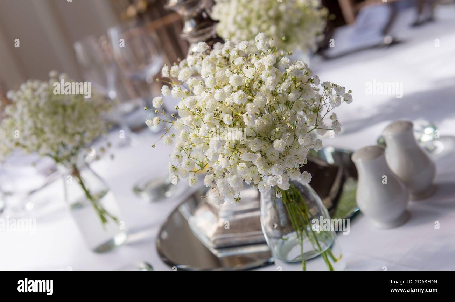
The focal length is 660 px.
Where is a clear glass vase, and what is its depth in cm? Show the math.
Position in the image: (299, 226)
Edges: (270, 191), (333, 269)
Apparent span = sqrt((333 - 270)**2 + (269 - 191)**2) = 100 px
Actual span ~ 8.7 cm
Depth = focal length * actual span / apparent span = 660 * 8.7 / 100 = 57.4 cm
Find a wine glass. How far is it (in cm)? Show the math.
Position in the image: (137, 57)
Edges: (126, 23), (159, 130)
Apparent span = sqrt((159 - 126)**2 + (130 - 23)**2) = 112 px
Actual span ~ 19.4 cm
Depth = focal length * actual span / apparent span = 660 * 19.4 / 112 = 114.3 cm
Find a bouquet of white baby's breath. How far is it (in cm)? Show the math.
Position in the image: (246, 111)
Edges: (148, 124), (350, 102)
Apparent span = sqrt((350 - 148)**2 + (124 - 102)**2) = 203 px
Actual span ~ 15.8 cm
Depth = focal length * actual span / apparent span = 660 * 15.8 / 203 = 51.4 cm
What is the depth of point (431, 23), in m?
1.119
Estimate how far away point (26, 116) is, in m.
0.730
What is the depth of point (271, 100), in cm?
51.7
